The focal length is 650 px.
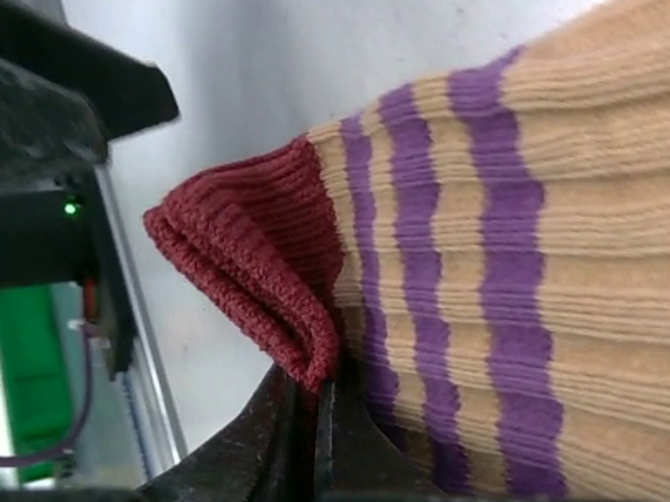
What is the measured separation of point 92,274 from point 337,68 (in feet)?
1.098

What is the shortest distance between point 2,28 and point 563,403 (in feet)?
0.540

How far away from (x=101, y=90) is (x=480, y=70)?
11.8cm

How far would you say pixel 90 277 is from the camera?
435 mm

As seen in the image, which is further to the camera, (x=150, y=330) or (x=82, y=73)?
(x=150, y=330)

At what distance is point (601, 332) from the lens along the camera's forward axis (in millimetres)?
80

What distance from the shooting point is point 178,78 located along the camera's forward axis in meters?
0.255

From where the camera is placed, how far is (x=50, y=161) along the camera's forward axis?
135mm

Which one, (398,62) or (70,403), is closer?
(398,62)

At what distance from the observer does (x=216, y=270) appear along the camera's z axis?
0.456 ft

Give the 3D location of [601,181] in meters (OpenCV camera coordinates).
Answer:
(0.032, -0.008, 0.078)

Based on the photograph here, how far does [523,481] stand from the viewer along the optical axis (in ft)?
0.306

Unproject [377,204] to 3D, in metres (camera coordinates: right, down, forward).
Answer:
(0.008, -0.008, 0.119)

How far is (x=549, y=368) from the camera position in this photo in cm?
8.8

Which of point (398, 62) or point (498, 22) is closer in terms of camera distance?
point (498, 22)

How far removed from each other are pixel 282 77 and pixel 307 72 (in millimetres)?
15

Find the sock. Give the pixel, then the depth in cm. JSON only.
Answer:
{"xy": [624, 229], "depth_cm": 7.7}

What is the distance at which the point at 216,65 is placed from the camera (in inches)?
8.47
